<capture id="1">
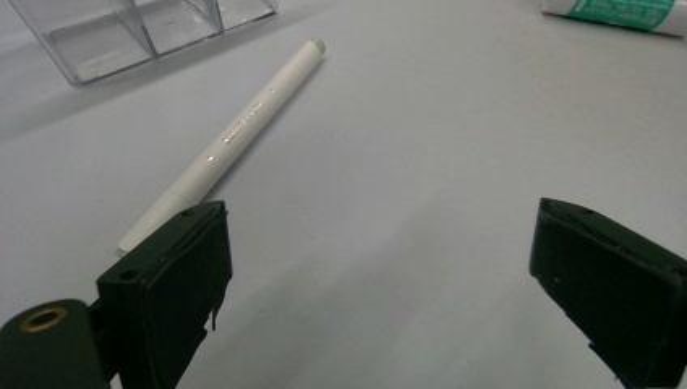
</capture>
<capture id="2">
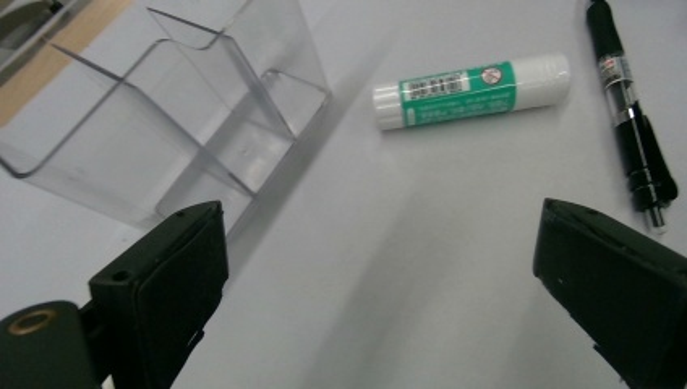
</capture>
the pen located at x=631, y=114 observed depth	7 inches
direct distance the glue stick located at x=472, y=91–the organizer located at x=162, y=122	6 inches
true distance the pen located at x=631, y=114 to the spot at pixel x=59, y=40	19 inches
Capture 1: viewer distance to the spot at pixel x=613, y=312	3 inches
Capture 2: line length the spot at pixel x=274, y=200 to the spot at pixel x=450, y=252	4 inches
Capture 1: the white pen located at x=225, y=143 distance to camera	6 inches
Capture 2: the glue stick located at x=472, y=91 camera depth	7 inches
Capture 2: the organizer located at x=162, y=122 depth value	5 inches
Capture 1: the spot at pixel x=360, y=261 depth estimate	5 inches
